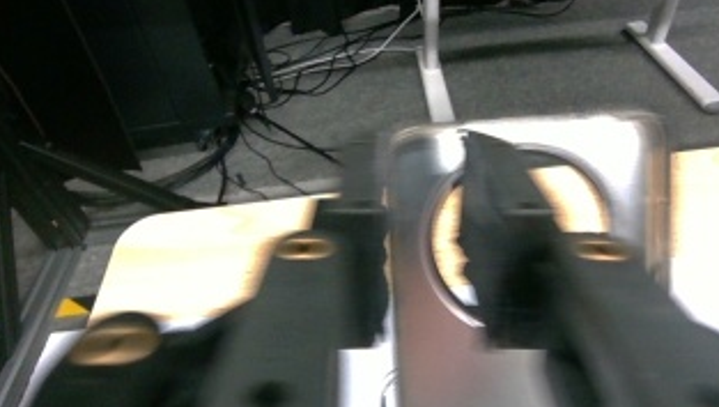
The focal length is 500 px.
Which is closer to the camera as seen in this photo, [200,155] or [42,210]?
[42,210]

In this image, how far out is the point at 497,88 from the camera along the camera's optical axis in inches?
57.82

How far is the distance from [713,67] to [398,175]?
1.760m

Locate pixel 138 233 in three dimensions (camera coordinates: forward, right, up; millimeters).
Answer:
(336, -144, -19)

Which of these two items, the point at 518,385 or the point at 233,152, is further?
the point at 233,152

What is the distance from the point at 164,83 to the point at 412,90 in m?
0.711

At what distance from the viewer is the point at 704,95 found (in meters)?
1.318

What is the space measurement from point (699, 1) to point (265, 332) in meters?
2.242

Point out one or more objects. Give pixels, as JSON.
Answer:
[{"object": "plate", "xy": [522, 152]}]

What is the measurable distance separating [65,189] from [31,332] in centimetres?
30.7

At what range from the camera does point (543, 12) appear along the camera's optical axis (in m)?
1.776

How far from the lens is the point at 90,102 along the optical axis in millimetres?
1093

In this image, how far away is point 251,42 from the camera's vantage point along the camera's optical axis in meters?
1.235

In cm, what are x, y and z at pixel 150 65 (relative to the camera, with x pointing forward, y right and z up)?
(119.2, -49.2, 32.6)

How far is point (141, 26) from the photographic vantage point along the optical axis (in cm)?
112.5

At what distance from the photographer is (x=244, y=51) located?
1.419 m

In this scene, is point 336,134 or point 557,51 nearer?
point 336,134

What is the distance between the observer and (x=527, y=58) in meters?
1.575
